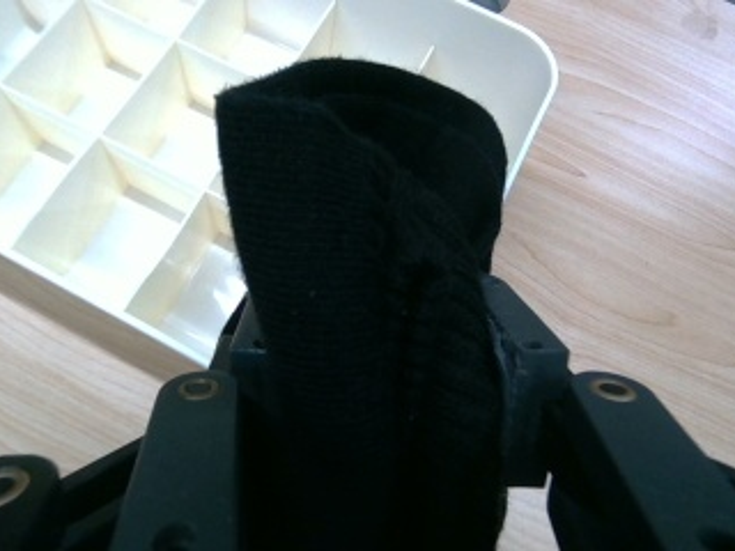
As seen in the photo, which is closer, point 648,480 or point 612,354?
point 648,480

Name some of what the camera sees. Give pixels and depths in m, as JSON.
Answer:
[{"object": "rolled black cloth", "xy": [366, 230], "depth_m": 0.061}]

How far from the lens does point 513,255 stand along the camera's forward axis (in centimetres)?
28.1

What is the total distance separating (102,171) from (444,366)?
0.731 ft

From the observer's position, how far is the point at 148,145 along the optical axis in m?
0.26

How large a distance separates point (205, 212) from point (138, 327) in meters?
0.08

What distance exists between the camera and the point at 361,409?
0.06 metres

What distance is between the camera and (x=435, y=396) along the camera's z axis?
0.225 ft

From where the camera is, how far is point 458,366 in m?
0.07

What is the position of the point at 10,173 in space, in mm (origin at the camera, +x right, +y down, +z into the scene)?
(-190, -55, 252)

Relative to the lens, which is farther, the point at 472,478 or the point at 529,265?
the point at 529,265

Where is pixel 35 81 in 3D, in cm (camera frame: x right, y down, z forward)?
(-16.7, -9.8, 23.9)

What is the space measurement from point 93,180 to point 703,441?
0.33m

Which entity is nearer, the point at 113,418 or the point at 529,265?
the point at 113,418

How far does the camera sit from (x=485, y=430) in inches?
2.75

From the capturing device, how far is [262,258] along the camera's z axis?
5.9 centimetres

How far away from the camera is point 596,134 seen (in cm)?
31.4

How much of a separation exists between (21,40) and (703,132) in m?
0.42
